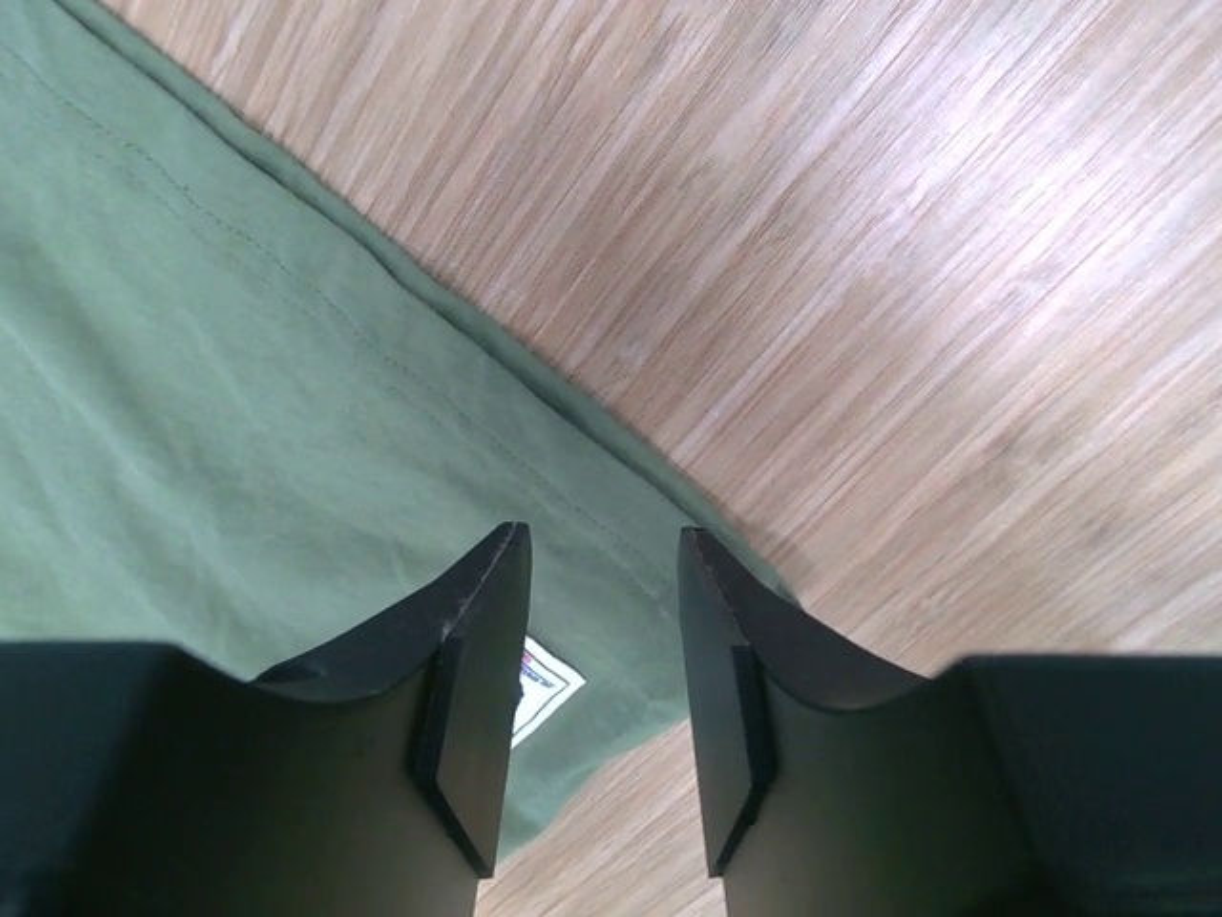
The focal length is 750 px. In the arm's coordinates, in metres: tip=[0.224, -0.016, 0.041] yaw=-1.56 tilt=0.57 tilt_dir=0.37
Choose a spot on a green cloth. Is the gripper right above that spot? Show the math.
Green cloth: at (264, 428)
Going straight down, the gripper lands at: (629, 493)
Gap right in the image ≈ -0.094 m
Gap up in the image ≈ 0.010 m
Image right, in the arm's axes = (cos(yaw), sin(yaw)) = (cos(-1.56), sin(-1.56)) = (0.011, -1.000)
Image up, in the arm's axes = (-sin(yaw), cos(yaw)) = (1.000, 0.011)
Move = gap right · image right + gap up · image up = -0.094 · (0.011, -1.000) + 0.010 · (1.000, 0.011) = (0.009, 0.094) m
Target = tip + move = (0.224, -0.016) + (0.009, 0.094) = (0.233, 0.078) m
Length of the move = √(0.009² + 0.094²) = 0.094 m
Lined up (within 0.02 m)? 0.094 ≥ 0.02, so no
